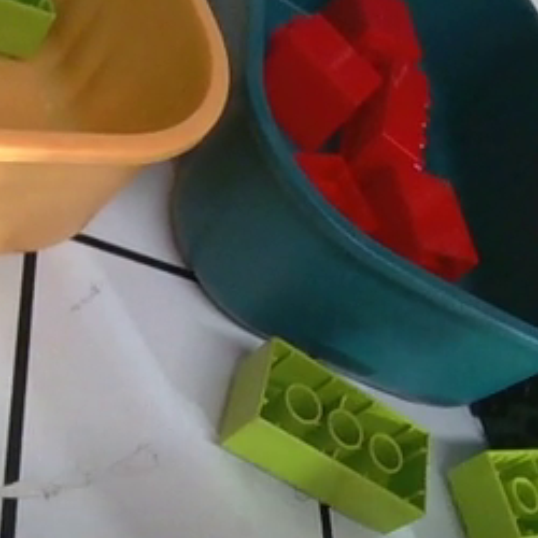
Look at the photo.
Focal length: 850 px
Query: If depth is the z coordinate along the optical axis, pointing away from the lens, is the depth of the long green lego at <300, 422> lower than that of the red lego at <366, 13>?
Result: yes
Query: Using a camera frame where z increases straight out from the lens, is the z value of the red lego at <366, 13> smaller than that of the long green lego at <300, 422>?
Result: no
